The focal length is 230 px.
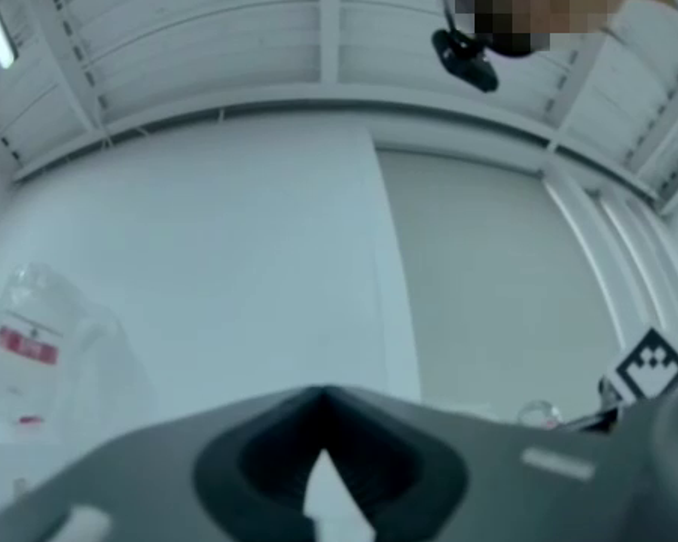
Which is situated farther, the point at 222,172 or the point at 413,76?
the point at 413,76

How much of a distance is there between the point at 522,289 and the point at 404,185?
801 mm

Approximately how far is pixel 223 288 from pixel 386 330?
1.653 feet

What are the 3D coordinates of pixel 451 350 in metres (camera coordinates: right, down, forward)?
(0.412, 0.286, 0.766)

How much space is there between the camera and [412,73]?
3.961 ft

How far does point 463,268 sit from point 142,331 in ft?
4.099

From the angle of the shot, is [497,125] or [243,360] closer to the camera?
[243,360]

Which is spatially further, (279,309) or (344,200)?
(344,200)

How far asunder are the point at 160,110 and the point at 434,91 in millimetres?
1907

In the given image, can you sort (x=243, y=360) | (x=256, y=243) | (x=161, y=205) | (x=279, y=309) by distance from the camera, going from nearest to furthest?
(x=243, y=360) < (x=279, y=309) < (x=256, y=243) < (x=161, y=205)

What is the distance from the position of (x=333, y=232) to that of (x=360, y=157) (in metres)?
0.514

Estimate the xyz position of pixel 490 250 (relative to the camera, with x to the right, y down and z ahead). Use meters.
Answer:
(0.749, -0.101, 1.022)

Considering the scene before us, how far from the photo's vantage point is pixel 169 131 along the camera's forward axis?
48.14 inches

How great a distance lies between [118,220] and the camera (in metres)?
0.781

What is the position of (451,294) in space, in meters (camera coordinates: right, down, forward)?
(0.459, 0.094, 0.883)

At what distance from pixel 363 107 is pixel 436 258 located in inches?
46.80

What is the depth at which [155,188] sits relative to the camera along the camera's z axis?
89.2 cm

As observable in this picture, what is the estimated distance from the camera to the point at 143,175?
0.955 metres

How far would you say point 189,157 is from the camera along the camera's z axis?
1.029 m

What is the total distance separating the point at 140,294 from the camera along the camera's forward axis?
24.13 inches

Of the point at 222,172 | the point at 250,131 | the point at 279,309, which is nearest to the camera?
the point at 279,309

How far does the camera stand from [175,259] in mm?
692

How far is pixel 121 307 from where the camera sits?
0.581 metres
